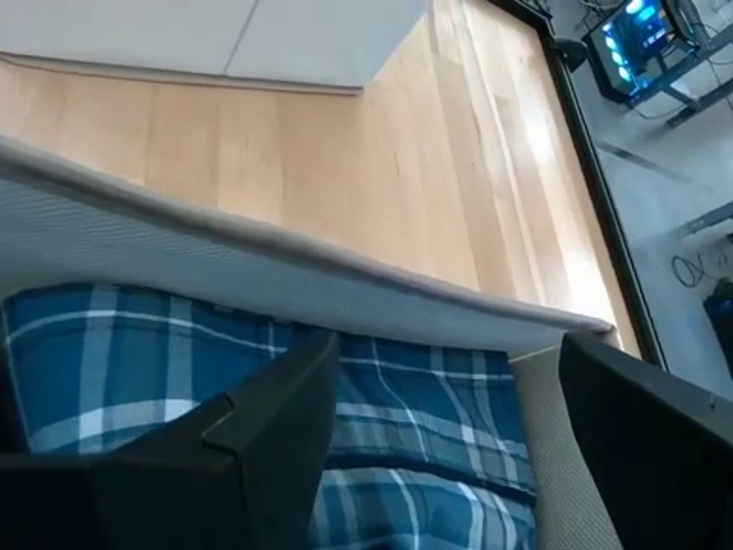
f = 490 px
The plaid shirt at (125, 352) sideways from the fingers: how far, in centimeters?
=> Approximately 8.1cm to the left.
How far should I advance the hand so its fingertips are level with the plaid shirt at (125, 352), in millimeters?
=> 11mm along the approach axis.
